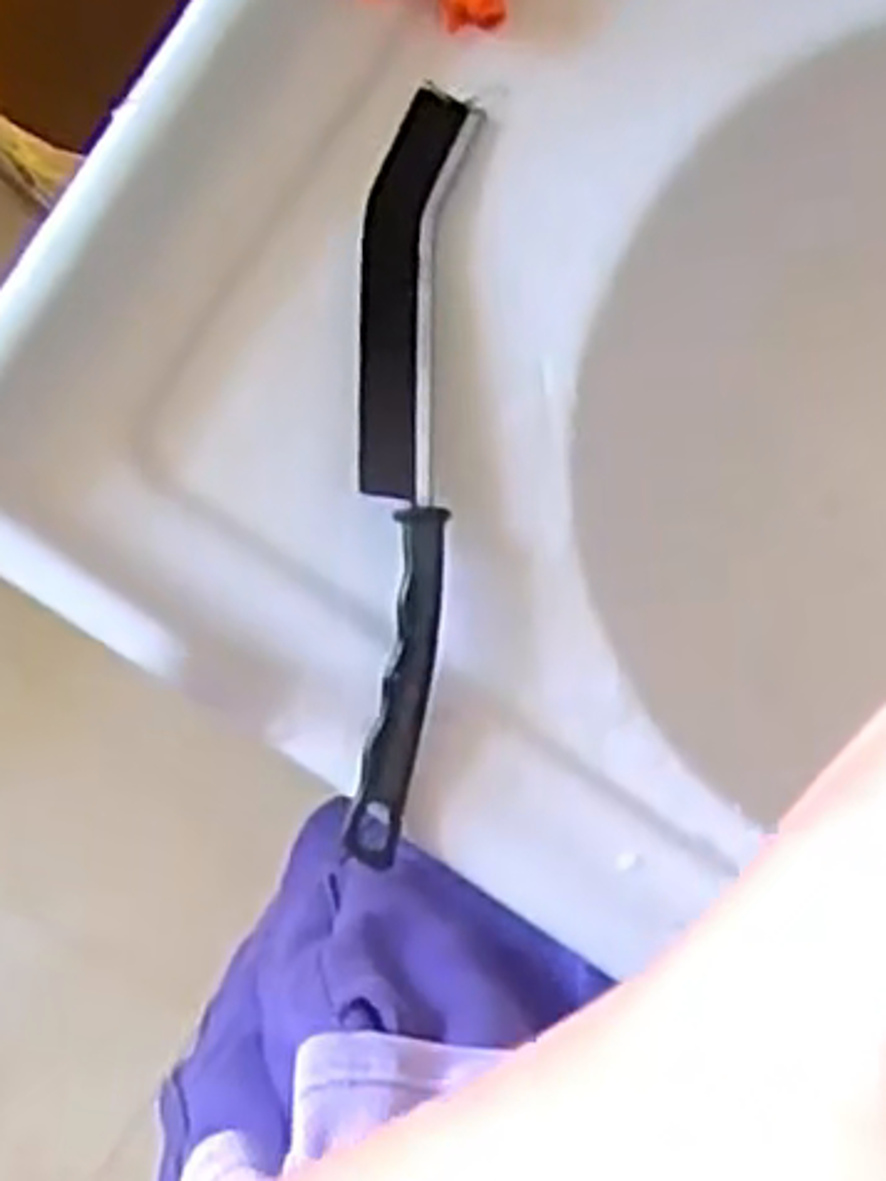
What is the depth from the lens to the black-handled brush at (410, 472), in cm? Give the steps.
Opposite edges: (430, 83), (365, 862)
True size across the line of sight ~ 23.4 cm
Size in pixels = sqrt((430 - 365)**2 + (862 - 83)**2) = 782 px
Focal length ~ 1550 px
Distance = focal length * true size / size in pixels = 1550 * 23.4 / 782 = 46.4 cm
